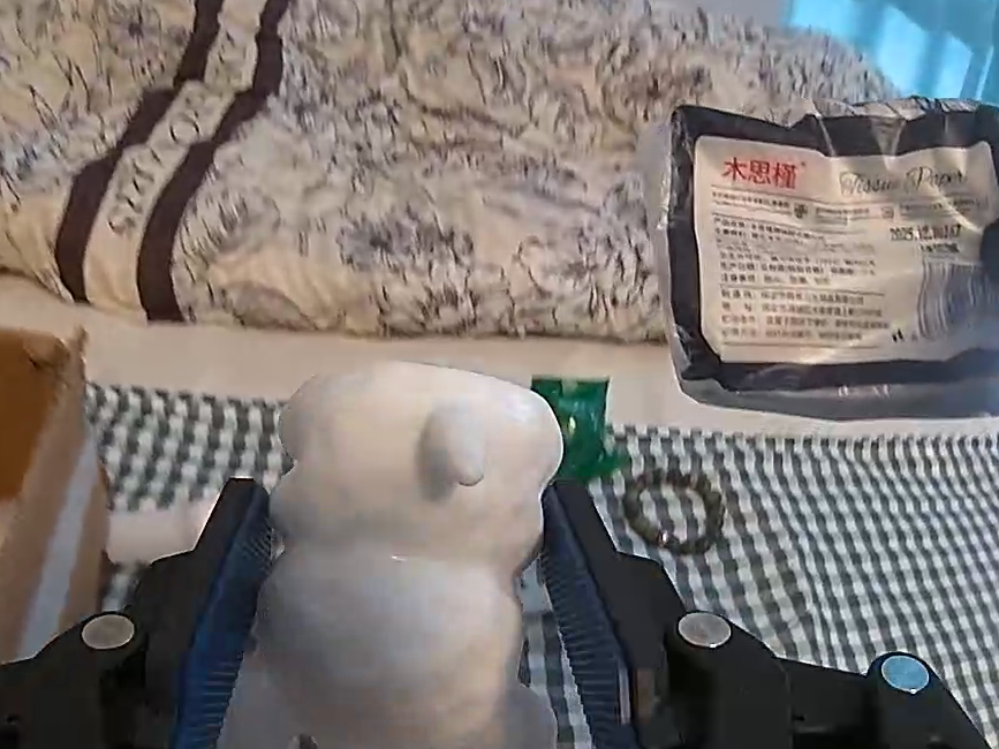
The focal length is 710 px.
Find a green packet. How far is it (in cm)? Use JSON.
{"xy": [579, 402], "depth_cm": 49.2}
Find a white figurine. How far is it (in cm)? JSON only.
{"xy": [406, 512], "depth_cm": 9.4}
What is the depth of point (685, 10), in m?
0.88
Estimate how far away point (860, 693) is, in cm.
6.1
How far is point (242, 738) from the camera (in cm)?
9.5
